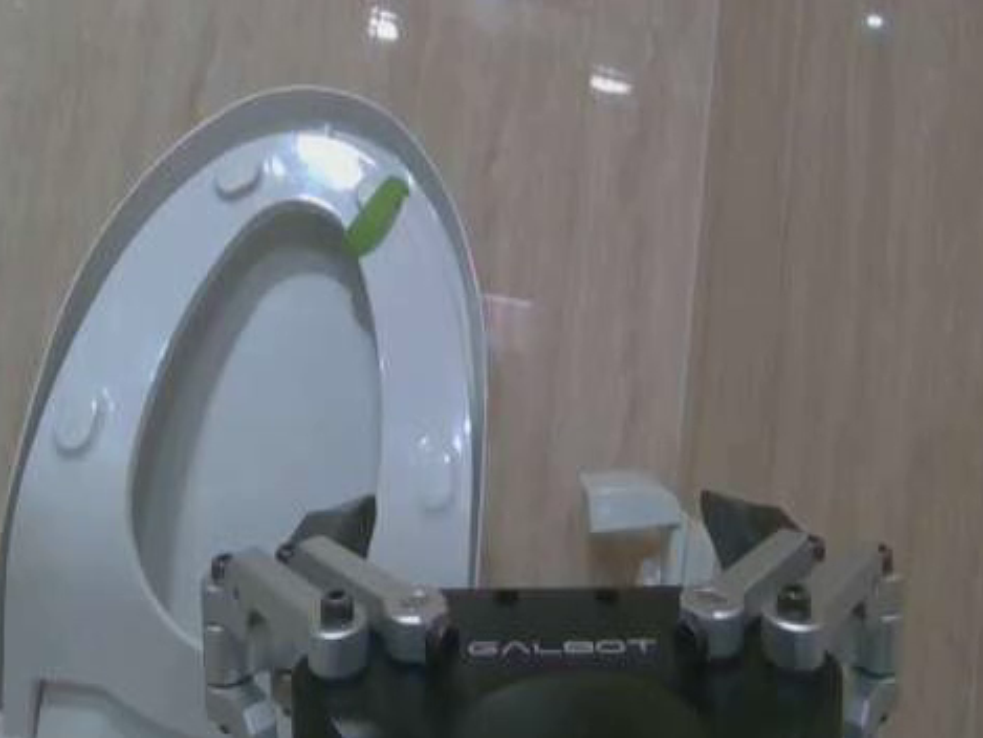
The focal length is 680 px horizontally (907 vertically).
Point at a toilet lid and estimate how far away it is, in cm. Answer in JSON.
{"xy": [265, 359], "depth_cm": 64.7}
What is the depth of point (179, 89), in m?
0.905
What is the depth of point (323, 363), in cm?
65.2
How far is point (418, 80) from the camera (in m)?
0.924
